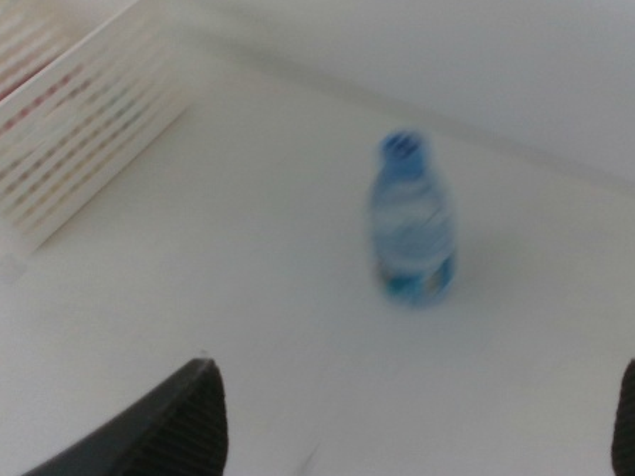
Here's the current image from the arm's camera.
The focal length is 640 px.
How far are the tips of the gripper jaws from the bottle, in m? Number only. 0.342
